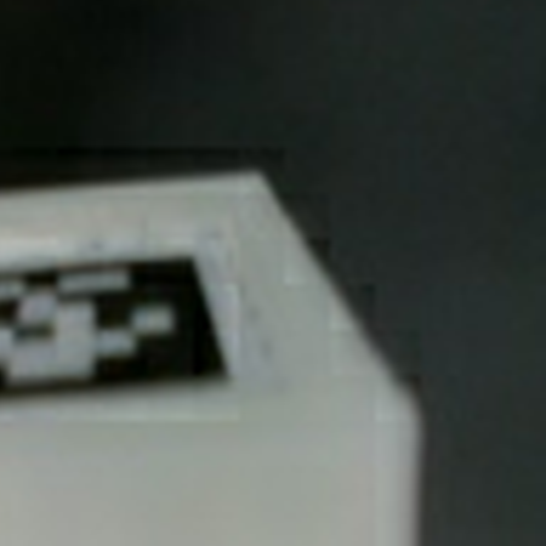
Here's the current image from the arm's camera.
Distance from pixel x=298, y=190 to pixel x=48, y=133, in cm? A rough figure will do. Approximately 4 cm.
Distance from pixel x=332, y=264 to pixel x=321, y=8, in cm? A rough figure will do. Approximately 2 cm.
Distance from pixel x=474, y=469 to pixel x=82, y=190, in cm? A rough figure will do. Approximately 6 cm.
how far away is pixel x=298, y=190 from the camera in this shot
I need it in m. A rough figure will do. The camera is 0.13 m from pixel x=298, y=190.
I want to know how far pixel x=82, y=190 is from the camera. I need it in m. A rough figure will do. About 0.12 m from the camera.
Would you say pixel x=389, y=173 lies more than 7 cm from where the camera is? yes
